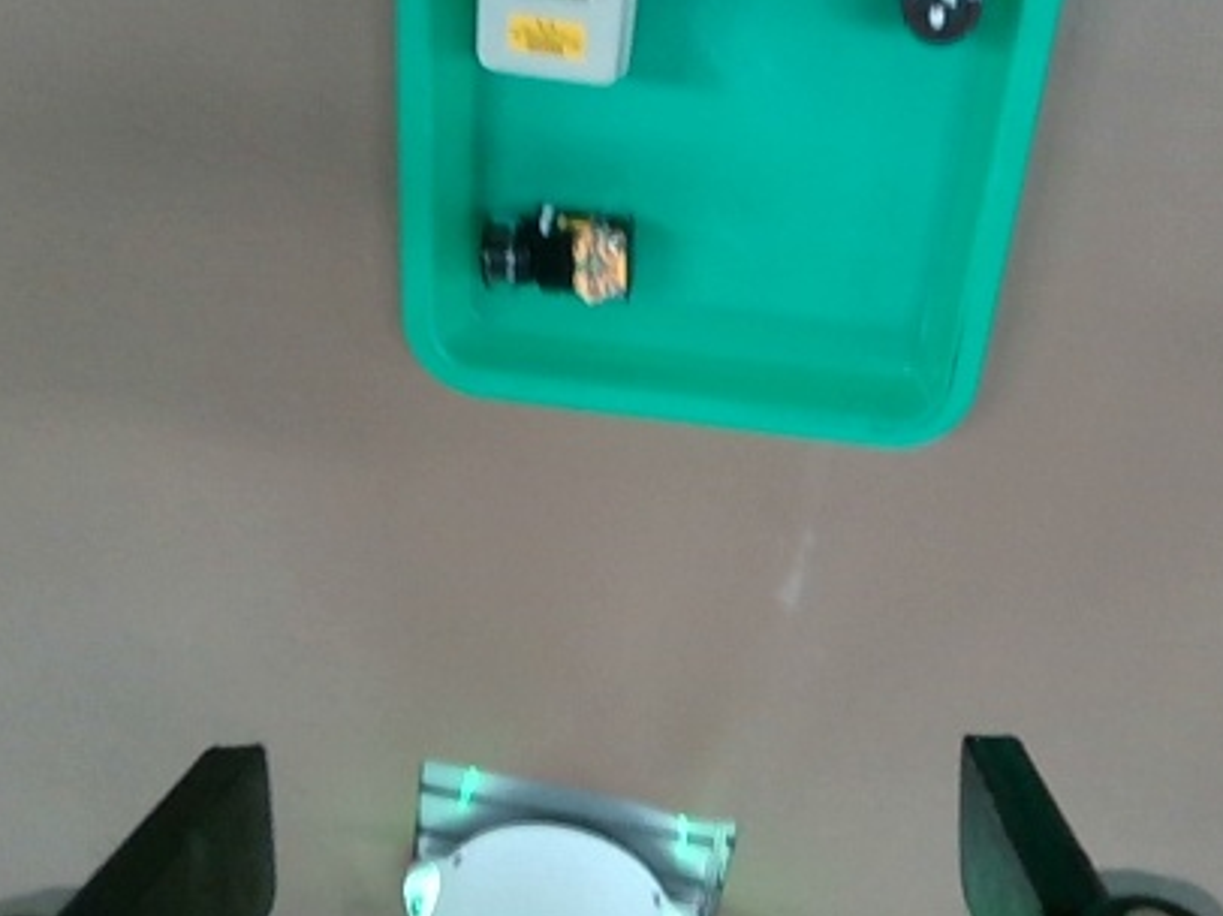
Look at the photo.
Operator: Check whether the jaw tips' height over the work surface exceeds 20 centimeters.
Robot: Yes.
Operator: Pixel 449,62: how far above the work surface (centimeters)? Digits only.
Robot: 2.1
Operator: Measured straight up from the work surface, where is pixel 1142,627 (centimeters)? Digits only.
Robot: 0.0
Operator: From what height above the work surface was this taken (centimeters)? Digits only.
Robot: 50.0
